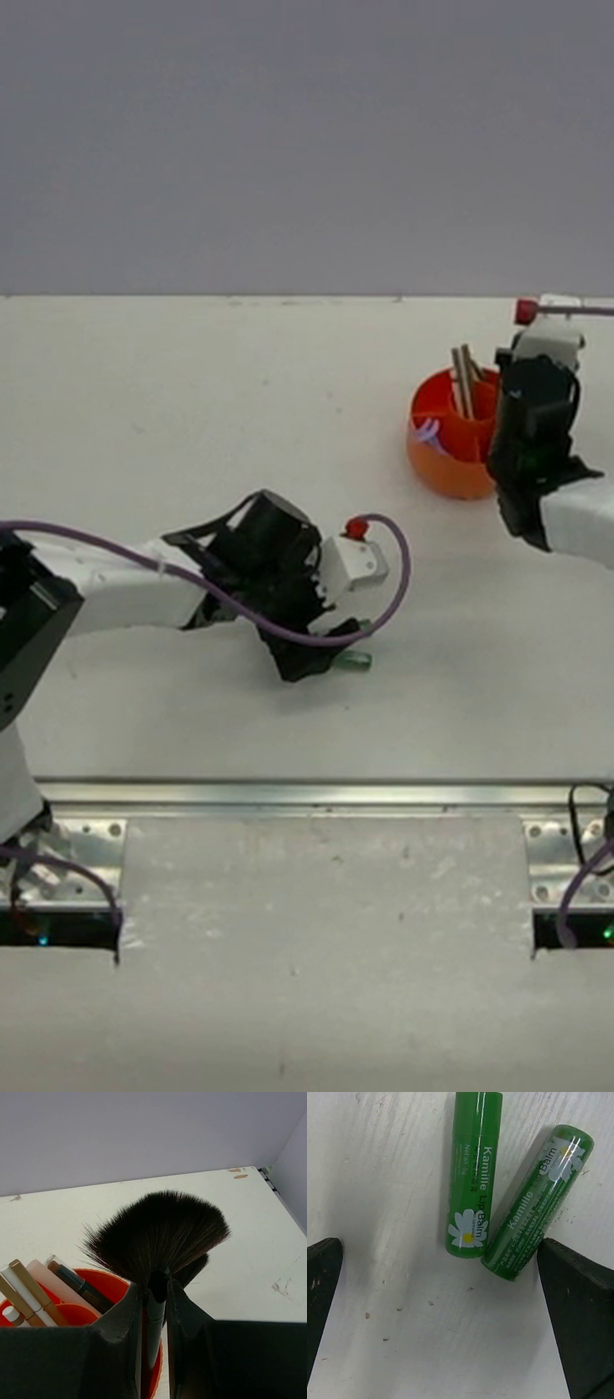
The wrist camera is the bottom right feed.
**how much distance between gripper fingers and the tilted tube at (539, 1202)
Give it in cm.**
4.9 centimeters.

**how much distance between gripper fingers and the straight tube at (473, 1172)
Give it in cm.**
4.0 centimeters.

